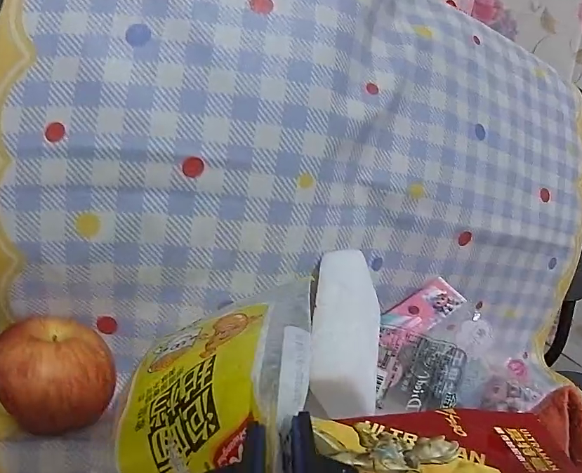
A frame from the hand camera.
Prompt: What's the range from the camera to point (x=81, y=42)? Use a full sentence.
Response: Looking through the camera, point (x=81, y=42) is about 8.4 inches away.

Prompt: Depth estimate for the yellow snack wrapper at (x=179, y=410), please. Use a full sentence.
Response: From where the picture was taken, the yellow snack wrapper at (x=179, y=410) is about 5.4 inches away.

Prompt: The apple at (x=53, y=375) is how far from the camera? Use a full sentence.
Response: The apple at (x=53, y=375) sits 8.1 inches from the camera.

